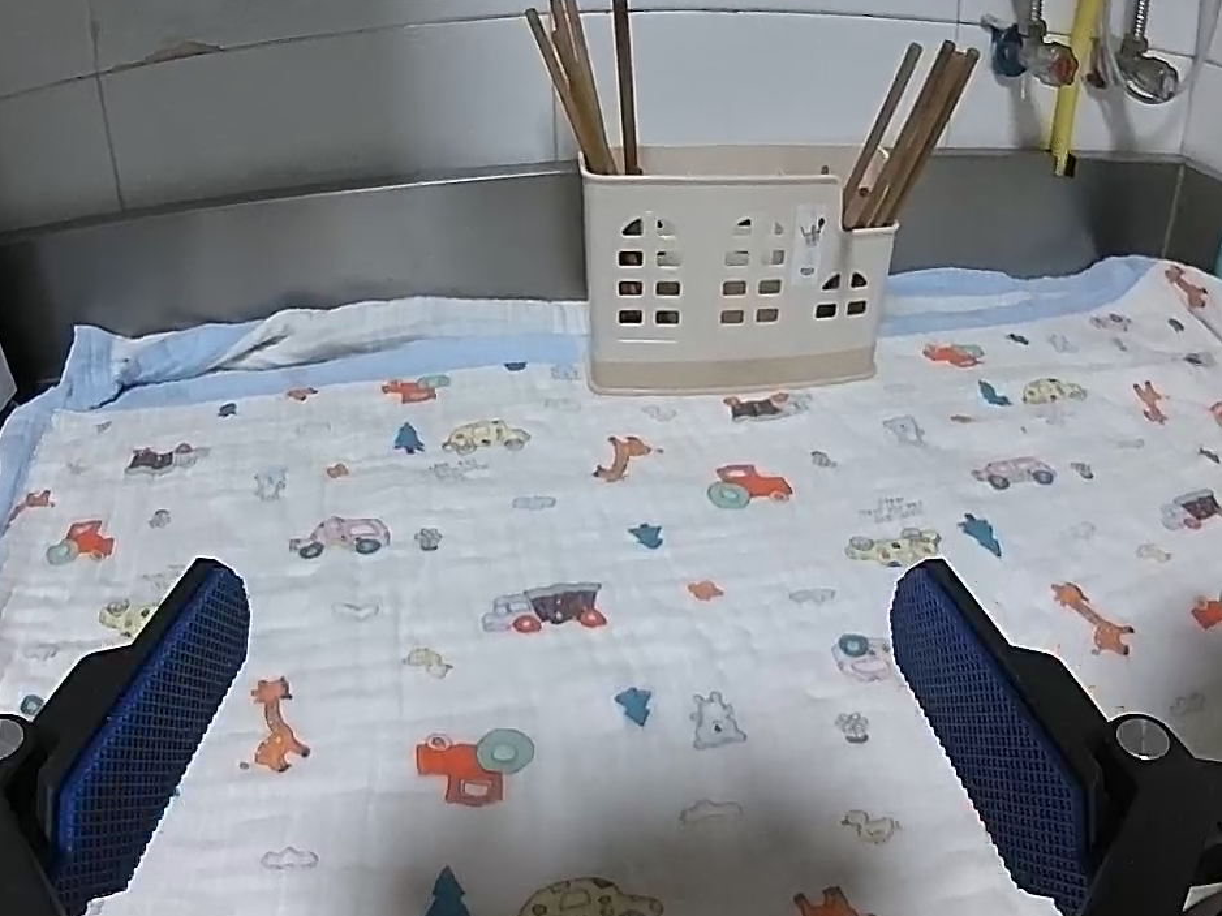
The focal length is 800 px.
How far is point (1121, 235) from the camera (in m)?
0.65
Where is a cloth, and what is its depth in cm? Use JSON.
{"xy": [571, 782], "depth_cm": 26.8}
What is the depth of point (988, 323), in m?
0.57
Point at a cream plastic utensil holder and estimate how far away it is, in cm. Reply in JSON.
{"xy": [730, 282], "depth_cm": 46.9}
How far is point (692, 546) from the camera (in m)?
0.38
